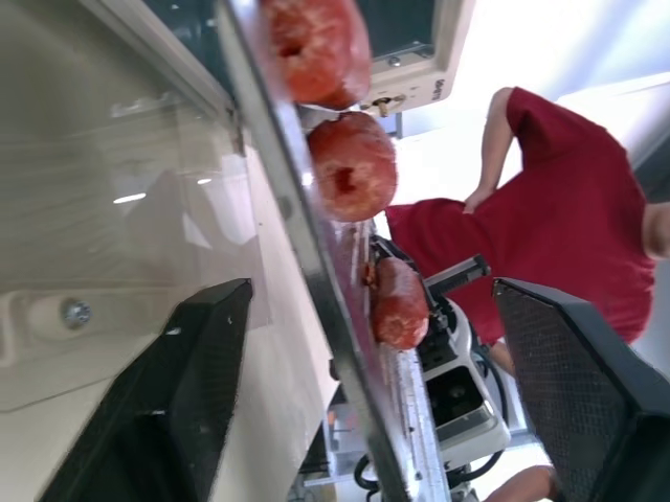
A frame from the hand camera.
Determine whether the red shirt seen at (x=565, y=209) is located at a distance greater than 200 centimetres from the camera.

No

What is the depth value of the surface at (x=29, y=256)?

~14.0 centimetres

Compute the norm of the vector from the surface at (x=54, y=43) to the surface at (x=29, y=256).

~9.5 centimetres

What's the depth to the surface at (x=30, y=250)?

~14.1 centimetres

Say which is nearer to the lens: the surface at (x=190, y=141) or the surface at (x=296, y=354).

The surface at (x=190, y=141)

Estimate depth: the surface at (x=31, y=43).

~15.9 centimetres

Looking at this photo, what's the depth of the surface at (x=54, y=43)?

~17.0 centimetres

